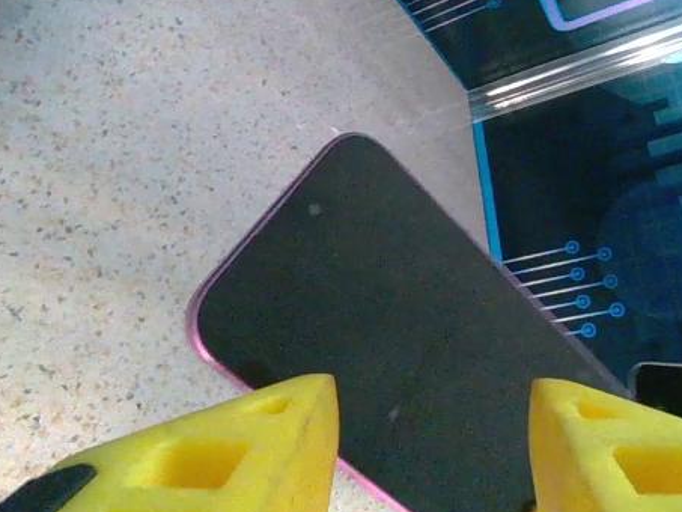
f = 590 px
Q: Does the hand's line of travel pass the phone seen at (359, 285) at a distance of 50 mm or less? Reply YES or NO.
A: YES
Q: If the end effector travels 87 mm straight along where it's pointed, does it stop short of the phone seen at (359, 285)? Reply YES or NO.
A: NO
